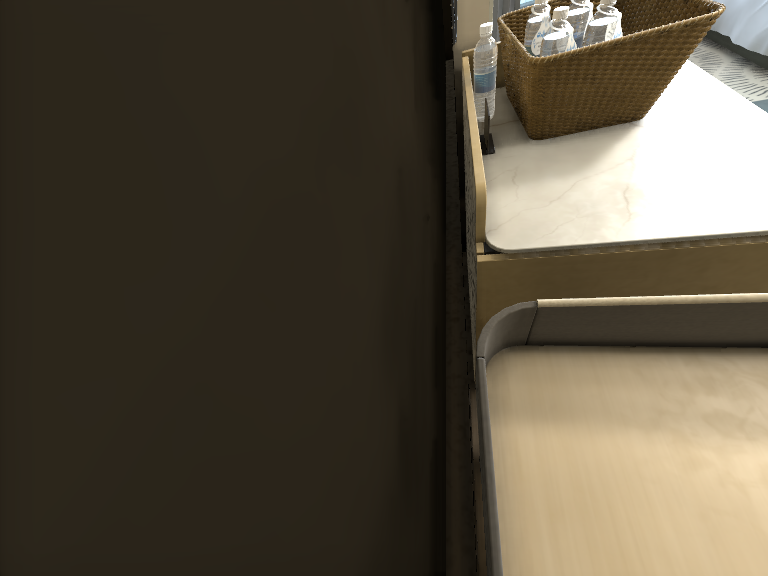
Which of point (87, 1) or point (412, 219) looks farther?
point (412, 219)

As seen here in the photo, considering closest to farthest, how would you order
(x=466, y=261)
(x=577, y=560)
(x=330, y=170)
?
(x=330, y=170) < (x=577, y=560) < (x=466, y=261)

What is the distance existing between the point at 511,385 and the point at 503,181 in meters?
0.498

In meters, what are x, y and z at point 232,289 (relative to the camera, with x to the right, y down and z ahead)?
(-0.068, 0.001, 0.126)

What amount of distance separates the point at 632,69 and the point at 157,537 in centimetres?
98.5

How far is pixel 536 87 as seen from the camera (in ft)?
2.160

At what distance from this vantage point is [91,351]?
0.078 m

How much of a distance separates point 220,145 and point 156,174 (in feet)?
0.119

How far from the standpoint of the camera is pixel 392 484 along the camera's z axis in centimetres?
36.4

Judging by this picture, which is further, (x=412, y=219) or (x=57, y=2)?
(x=412, y=219)

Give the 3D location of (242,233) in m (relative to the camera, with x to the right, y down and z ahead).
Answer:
(-0.067, -0.026, 0.133)

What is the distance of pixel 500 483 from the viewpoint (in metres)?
0.403

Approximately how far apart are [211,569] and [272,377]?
75 millimetres

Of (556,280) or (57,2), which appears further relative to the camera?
(556,280)

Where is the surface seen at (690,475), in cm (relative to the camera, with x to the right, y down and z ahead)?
(39.5, 24.2, 36.1)

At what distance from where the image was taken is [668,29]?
1.810 ft

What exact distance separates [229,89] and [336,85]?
149mm

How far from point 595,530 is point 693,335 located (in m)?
0.317

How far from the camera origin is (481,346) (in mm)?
401

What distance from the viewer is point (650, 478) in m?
0.368

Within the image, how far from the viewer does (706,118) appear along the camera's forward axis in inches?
25.95

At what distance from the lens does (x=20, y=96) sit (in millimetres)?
67

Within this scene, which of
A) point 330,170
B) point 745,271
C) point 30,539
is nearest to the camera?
point 30,539
